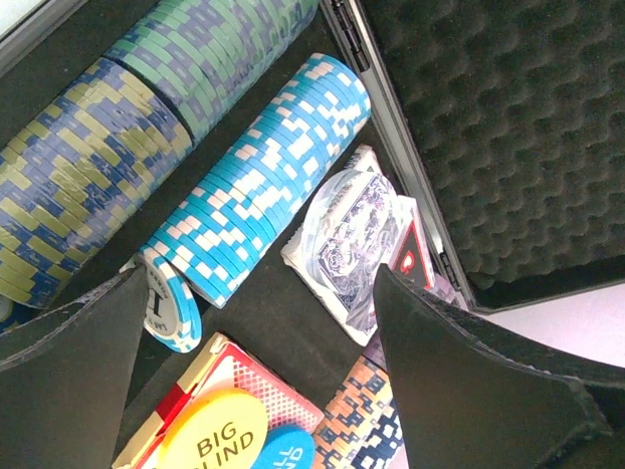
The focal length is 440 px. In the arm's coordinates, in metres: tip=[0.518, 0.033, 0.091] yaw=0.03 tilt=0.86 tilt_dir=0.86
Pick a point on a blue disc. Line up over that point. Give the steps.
Blue disc: pixel (282, 451)
Where the gripper would land: (245, 270)
Offset right in the picture ≈ 0.025 m
Offset up in the picture ≈ -0.102 m
Picture right, in the arm's axes = (cos(yaw), sin(yaw)) = (cos(0.03), sin(0.03)) = (1.000, 0.030)
Picture up, in the arm's axes = (-sin(yaw), cos(yaw)) = (-0.030, 1.000)
Move = offset right × picture right + offset up × picture up = 0.025 × (1.000, 0.030) + (-0.102) × (-0.030, 1.000) = (0.028, -0.101) m
Target = tip + move = (0.518, 0.033) + (0.028, -0.101) = (0.546, -0.068) m
Length of the move = √(0.028² + (-0.101)²) = 0.105 m
Lined up before moving (within 0.02 m)? 0.105 ≥ 0.02, so no
